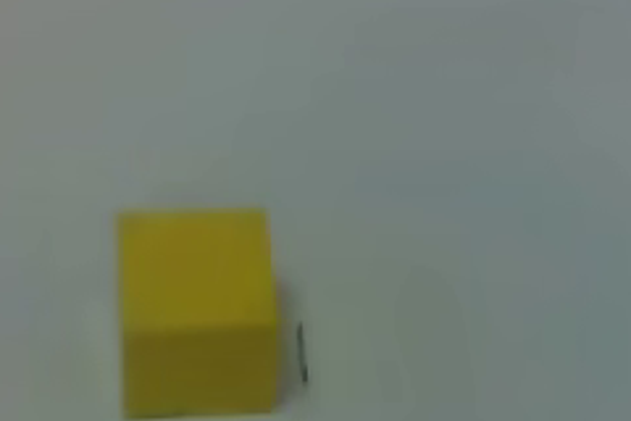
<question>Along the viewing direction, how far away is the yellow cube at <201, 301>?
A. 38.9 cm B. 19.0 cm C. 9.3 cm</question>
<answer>A</answer>
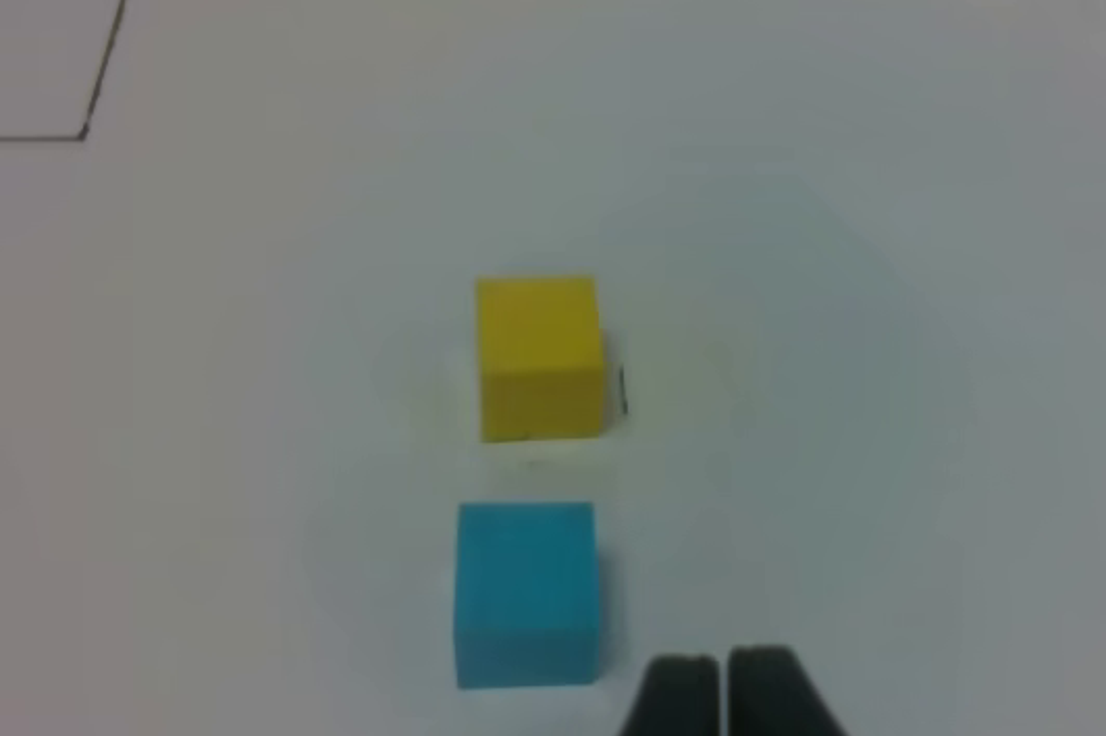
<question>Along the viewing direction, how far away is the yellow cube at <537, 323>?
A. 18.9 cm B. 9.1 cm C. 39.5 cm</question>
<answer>C</answer>
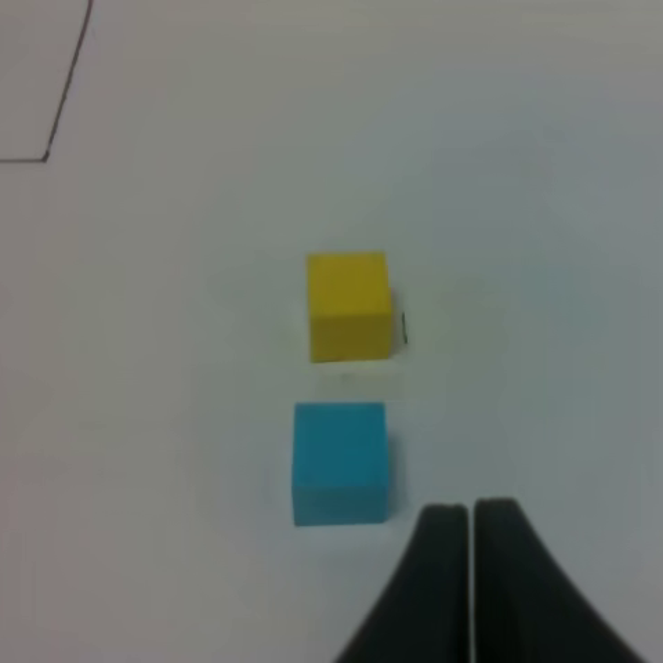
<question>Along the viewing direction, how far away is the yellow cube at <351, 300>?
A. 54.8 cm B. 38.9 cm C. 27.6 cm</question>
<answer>B</answer>
